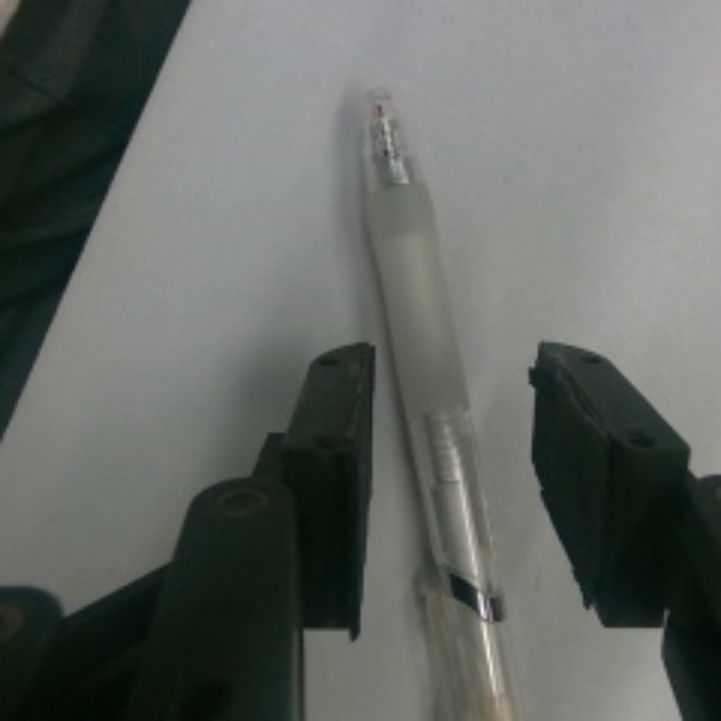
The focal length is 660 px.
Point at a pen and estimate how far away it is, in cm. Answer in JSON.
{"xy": [464, 596], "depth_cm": 12.3}
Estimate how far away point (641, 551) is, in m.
0.07
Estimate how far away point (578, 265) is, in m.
0.13
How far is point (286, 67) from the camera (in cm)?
11.1
